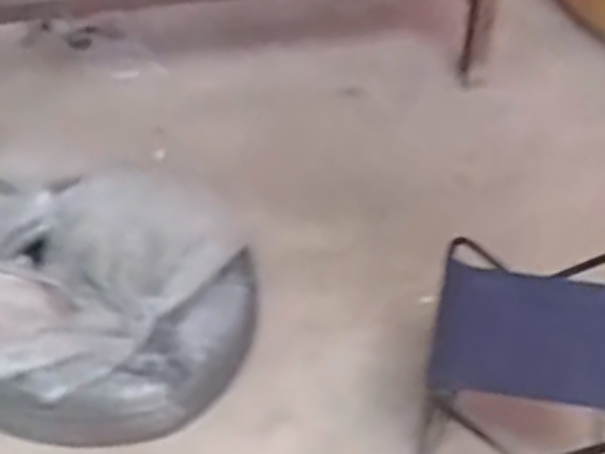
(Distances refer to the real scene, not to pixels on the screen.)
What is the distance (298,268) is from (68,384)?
22.18 inches

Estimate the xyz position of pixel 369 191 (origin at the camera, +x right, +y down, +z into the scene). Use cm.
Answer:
(15.9, -8.2, 219.0)

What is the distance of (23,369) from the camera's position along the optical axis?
1442 millimetres

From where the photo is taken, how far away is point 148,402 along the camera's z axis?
148.4 cm

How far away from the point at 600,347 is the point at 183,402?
670 mm

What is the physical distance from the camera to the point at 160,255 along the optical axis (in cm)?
173.0

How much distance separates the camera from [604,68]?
2513 mm

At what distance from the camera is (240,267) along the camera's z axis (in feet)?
5.450

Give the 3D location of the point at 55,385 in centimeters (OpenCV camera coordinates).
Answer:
(-37.7, 24.5, 144.2)

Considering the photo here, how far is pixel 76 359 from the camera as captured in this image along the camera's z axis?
1462 mm

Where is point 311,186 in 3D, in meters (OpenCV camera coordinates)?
(0.025, -0.095, 2.256)

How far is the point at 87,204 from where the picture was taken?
1729mm

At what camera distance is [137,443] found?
151.9 cm

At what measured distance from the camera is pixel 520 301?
143.5cm
